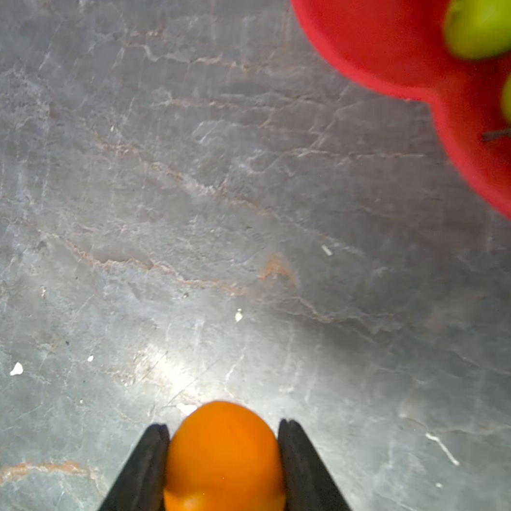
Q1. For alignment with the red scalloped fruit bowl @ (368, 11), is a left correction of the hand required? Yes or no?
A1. no

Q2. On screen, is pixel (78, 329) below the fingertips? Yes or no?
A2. no

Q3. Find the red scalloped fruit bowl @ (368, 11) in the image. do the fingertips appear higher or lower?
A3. lower

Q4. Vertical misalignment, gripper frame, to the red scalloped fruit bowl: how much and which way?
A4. 10.9 centimeters up

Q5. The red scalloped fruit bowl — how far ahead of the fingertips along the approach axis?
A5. 8.6 centimeters

